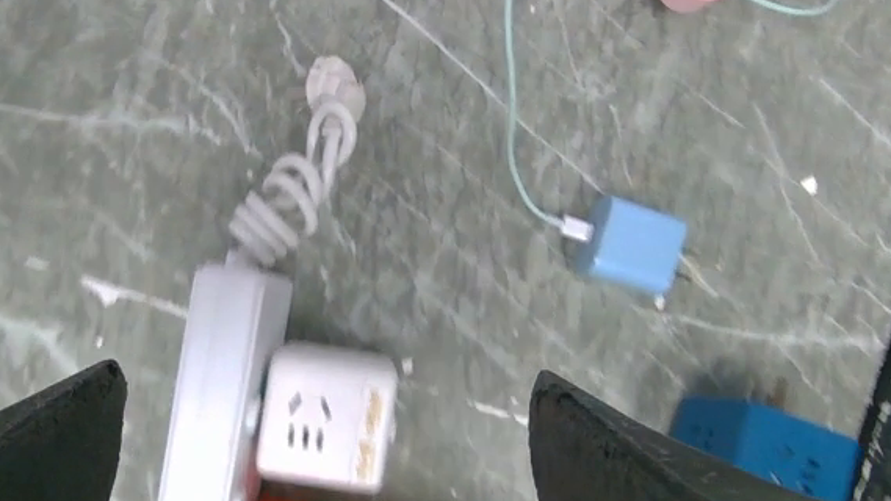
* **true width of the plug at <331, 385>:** 5.8 cm
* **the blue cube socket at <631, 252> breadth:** 4.6 cm
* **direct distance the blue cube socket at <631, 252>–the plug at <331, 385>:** 16.7 cm
